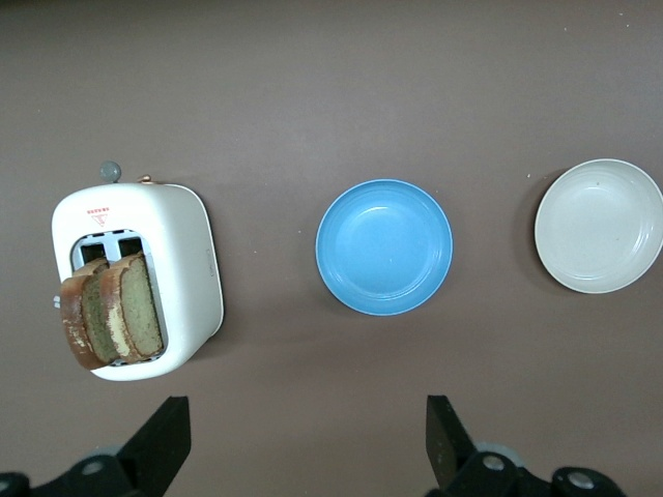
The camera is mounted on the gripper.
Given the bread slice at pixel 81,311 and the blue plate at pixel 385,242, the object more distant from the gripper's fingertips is the blue plate.
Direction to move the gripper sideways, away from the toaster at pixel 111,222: right.
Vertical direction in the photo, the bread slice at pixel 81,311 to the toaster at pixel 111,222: up.
